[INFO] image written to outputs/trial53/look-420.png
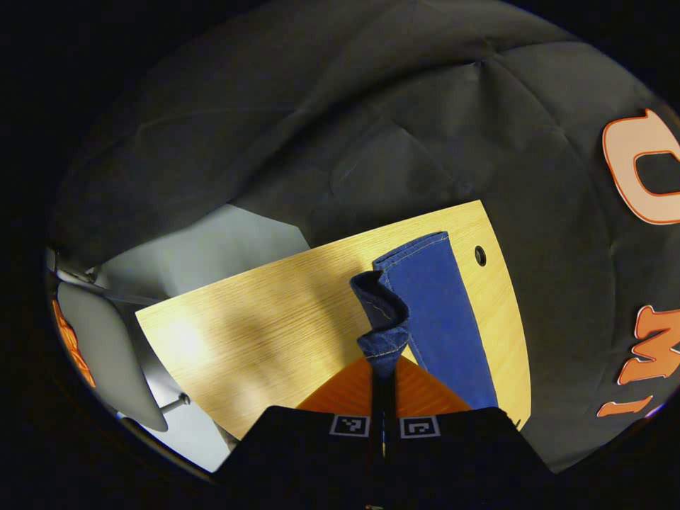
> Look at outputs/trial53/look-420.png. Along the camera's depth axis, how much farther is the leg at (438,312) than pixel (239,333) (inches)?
5.6 inches
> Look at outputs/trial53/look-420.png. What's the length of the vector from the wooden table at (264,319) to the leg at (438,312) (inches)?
11.9 inches
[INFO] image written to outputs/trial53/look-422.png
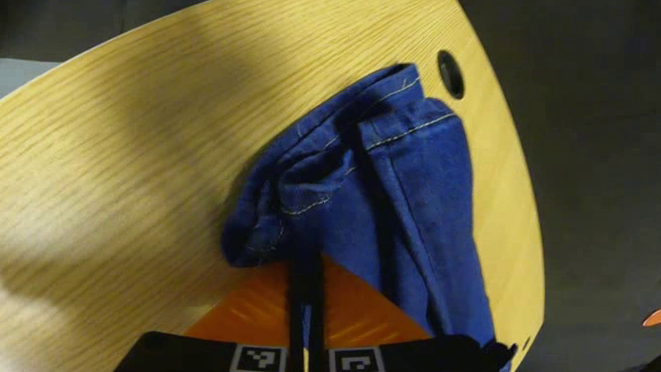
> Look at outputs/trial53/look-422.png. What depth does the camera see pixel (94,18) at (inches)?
14.9 inches
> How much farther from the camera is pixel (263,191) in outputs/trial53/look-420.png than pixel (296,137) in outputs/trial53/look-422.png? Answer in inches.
31.2 inches
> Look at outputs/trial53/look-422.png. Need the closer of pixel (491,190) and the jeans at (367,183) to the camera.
the jeans at (367,183)
